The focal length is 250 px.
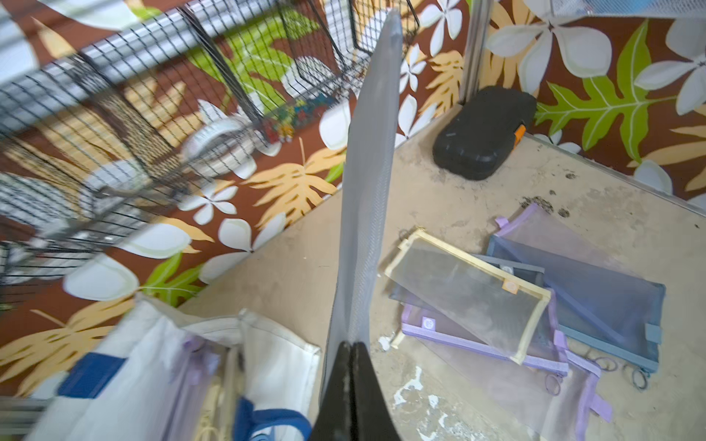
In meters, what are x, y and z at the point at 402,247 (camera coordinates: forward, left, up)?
(0.475, -0.098, -0.054)

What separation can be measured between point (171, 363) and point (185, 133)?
0.297m

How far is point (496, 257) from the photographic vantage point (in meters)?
0.441

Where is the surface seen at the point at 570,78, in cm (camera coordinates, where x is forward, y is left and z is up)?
(52.7, -46.8, 28.0)

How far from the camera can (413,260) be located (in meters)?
0.455

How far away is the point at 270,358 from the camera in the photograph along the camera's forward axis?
0.290 metres

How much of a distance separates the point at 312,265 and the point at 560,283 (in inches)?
17.14

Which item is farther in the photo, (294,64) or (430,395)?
(294,64)

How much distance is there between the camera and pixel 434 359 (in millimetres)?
386

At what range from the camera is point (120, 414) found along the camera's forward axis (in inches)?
10.65

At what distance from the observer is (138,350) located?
275mm

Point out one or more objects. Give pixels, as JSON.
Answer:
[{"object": "grey mesh pencil pouch", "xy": [366, 171]}]

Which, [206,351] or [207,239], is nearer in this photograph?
[206,351]

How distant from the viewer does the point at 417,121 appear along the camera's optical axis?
2.260ft

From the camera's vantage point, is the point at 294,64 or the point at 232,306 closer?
the point at 294,64

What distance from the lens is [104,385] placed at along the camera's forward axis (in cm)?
25.7

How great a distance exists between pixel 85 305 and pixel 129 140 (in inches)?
12.09

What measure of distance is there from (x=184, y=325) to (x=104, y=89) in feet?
0.917
